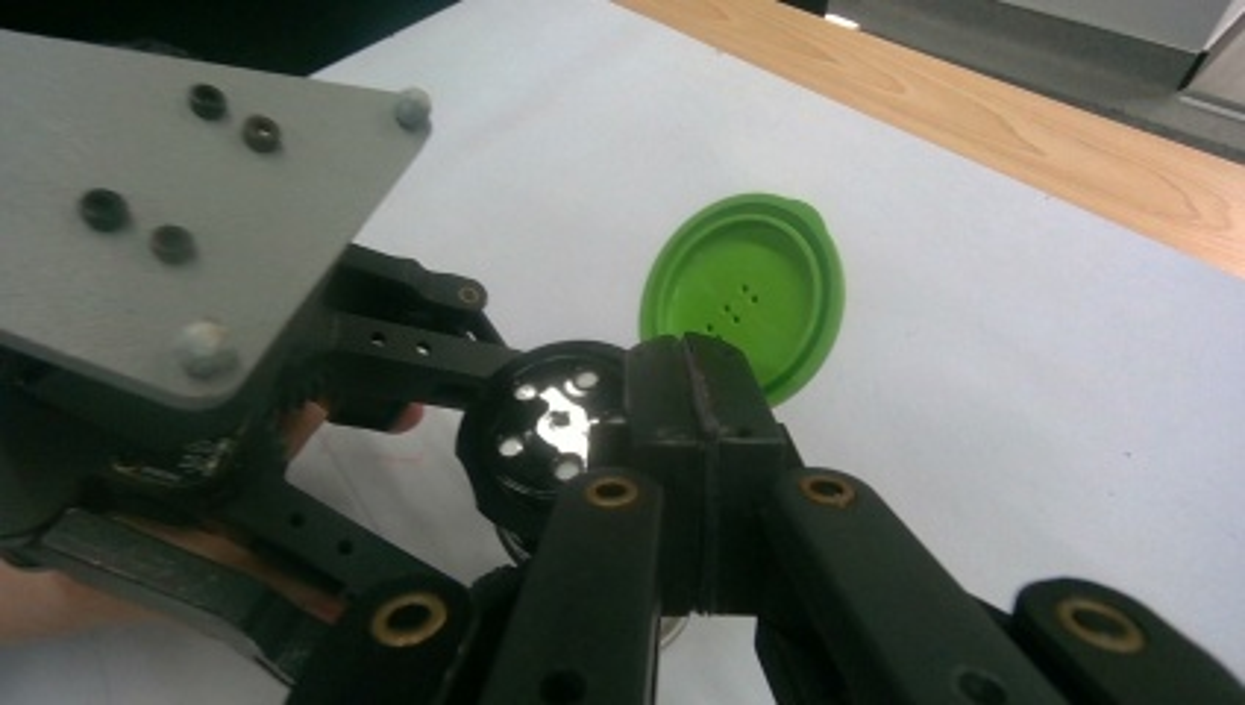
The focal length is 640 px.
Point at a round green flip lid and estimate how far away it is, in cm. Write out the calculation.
Location: (744, 277)
Edges: (671, 244), (837, 327)
Size in the image = sqrt((837 - 671)**2 + (327 - 244)**2) = 186 px
True size ~ 3.5 cm
Distance from the camera = focal length * true size / size in the image = 640 * 3.5 / 186 = 12.0 cm
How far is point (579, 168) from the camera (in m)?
0.33
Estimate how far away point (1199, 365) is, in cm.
22.2
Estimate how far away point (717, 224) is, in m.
0.12
